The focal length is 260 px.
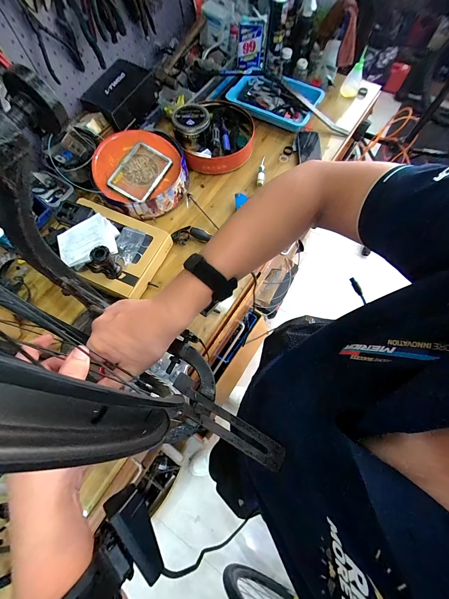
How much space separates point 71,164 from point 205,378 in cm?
86.1

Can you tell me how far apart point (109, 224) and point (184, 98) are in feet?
2.013

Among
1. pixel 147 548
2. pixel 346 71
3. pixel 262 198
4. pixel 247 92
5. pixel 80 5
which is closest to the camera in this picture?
pixel 147 548

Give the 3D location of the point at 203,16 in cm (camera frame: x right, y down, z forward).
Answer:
(-7.6, -101.8, 93.3)

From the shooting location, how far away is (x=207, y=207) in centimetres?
84.3

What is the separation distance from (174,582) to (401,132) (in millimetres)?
2960

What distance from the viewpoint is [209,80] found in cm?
99.5

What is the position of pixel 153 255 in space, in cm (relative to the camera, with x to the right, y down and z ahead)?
(-20.7, -12.7, 75.6)

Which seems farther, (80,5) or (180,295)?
(80,5)

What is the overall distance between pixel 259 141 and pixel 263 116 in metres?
0.109

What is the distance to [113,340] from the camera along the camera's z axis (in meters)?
0.281

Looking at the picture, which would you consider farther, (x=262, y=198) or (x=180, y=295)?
(x=262, y=198)

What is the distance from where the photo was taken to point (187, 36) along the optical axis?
95.5cm

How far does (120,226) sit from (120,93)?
18.48 inches

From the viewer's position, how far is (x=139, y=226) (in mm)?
752

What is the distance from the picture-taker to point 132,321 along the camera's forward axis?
281 millimetres

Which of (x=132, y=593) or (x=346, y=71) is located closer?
(x=132, y=593)

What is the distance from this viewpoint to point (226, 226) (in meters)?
0.332

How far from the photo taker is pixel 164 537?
3.725 feet

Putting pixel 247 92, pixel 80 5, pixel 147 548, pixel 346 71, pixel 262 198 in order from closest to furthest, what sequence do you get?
pixel 147 548, pixel 262 198, pixel 80 5, pixel 247 92, pixel 346 71

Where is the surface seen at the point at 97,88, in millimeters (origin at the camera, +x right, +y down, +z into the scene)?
(-404, -672, 828)

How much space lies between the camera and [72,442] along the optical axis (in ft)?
0.307

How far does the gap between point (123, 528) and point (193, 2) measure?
1.399 m
